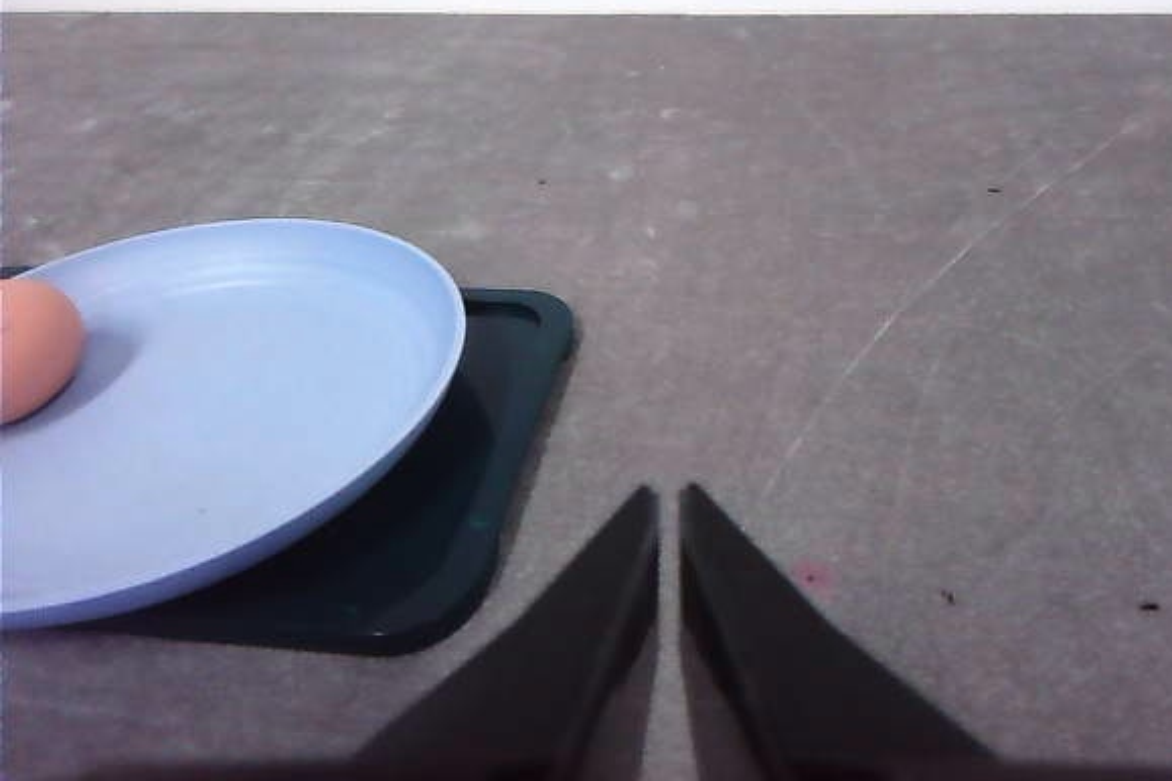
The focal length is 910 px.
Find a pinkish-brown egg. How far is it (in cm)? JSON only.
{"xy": [43, 334], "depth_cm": 31.1}
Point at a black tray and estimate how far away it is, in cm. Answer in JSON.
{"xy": [379, 583], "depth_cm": 25.7}
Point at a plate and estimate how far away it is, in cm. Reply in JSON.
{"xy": [272, 357], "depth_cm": 34.1}
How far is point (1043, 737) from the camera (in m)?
0.218
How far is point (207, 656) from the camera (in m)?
0.244
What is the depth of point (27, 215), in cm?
45.7
